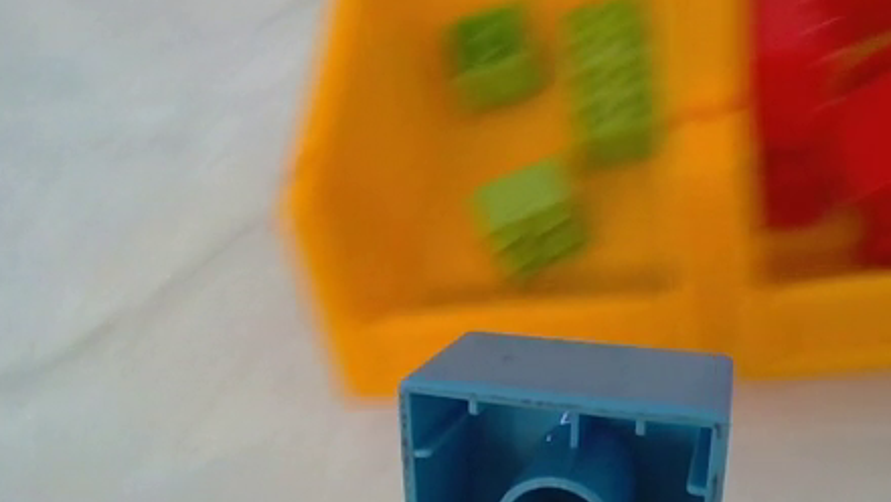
Q: So to get the green brick near (489, 43) to the long blue plastic brick near (565, 462), are we moving it closer to the camera or farther from the camera?
A: closer
Q: Relative to the photo, should the long blue plastic brick near (565, 462) be pushed down or up so it arrives at the green brick near (489, 43)?
A: up
Q: Looking at the gripper camera image, is the green brick near (489, 43) wider than 4.6 centimeters? True or false?
A: false
